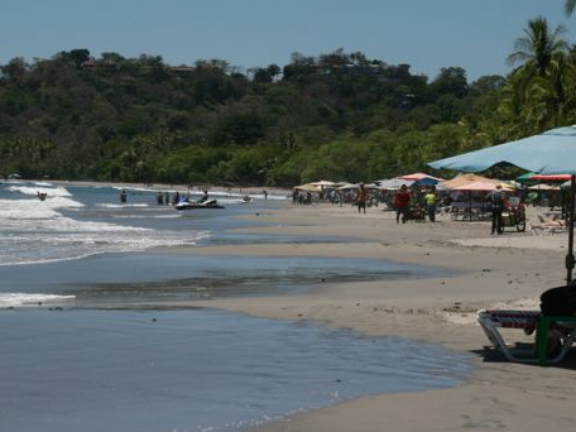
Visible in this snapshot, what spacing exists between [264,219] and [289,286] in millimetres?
37337

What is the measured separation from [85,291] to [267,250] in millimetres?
11437

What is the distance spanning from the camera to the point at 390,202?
66437mm

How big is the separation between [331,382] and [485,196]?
1969 inches

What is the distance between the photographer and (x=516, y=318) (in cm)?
1006

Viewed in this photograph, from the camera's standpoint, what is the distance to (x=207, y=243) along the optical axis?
33.1 m

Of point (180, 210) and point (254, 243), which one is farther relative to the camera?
point (180, 210)

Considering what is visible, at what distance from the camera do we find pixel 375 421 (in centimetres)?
758

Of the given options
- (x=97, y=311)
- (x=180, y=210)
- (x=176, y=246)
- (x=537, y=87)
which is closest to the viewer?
(x=97, y=311)

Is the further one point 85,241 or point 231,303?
point 85,241

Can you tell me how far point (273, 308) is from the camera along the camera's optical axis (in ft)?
48.3

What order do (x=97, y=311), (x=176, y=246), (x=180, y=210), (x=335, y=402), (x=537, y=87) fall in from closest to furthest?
(x=335, y=402) → (x=97, y=311) → (x=176, y=246) → (x=537, y=87) → (x=180, y=210)

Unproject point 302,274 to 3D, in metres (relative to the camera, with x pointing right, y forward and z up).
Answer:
(0.27, 21.24, -1.09)

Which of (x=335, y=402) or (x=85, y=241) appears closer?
(x=335, y=402)

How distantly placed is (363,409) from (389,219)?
44974mm

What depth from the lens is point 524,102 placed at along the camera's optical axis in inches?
2523

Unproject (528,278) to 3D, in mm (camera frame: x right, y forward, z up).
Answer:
(3981, 18871, -1034)

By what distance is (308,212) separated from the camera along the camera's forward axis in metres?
66.9

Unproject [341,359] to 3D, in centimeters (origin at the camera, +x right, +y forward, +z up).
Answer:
(48, 1025, -129)

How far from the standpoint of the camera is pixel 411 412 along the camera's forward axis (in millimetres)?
7828

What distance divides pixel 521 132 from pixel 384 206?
12.9 meters

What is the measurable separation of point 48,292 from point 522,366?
9.74 meters

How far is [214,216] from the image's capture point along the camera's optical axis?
60.4 m
